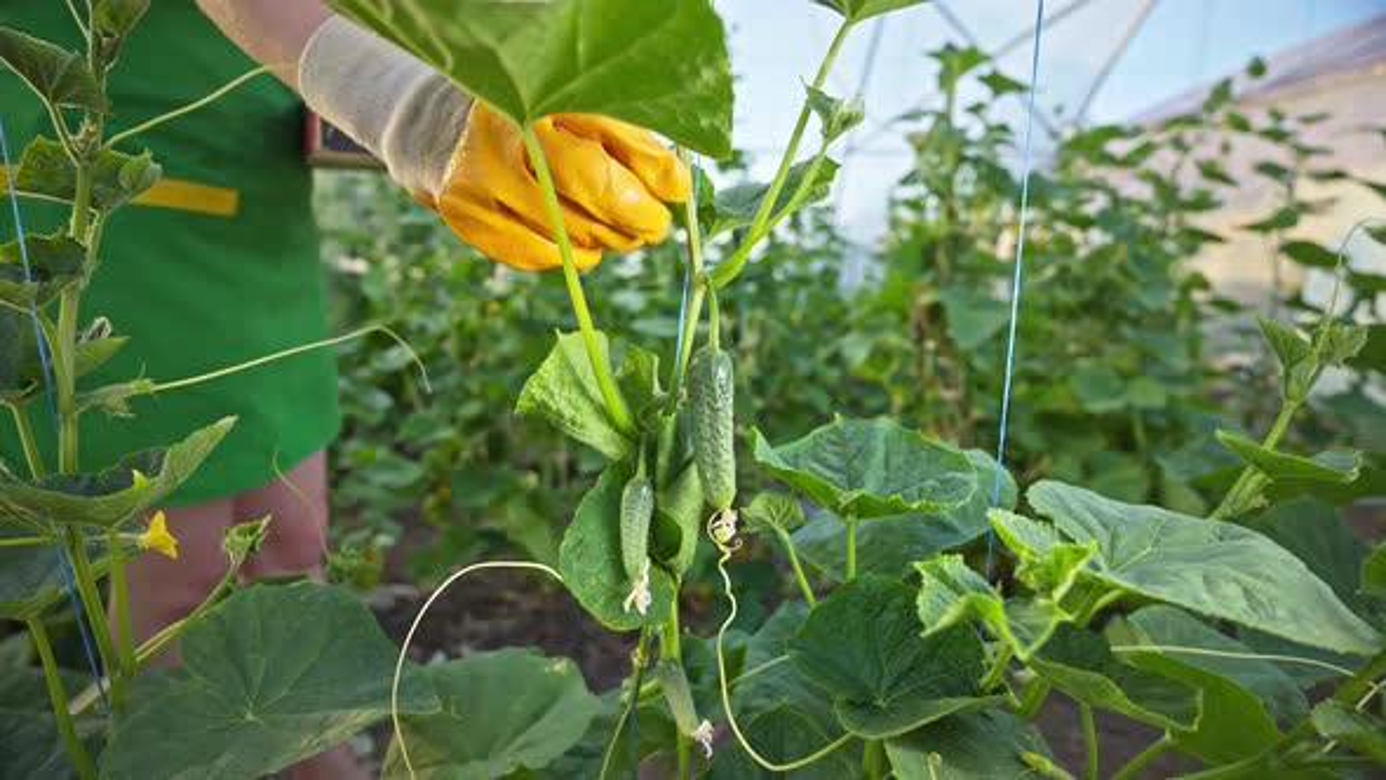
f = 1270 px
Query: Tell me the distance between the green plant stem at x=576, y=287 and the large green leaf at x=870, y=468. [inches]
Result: 9.8 inches
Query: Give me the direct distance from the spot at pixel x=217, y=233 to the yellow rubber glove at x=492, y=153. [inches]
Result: 16.8 inches
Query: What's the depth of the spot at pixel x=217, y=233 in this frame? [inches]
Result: 39.7 inches
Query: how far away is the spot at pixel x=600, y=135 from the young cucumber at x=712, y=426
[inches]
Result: 7.1 inches
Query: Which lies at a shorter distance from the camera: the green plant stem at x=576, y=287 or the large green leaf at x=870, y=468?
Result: The green plant stem
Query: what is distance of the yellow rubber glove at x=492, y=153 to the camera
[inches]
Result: 26.7 inches
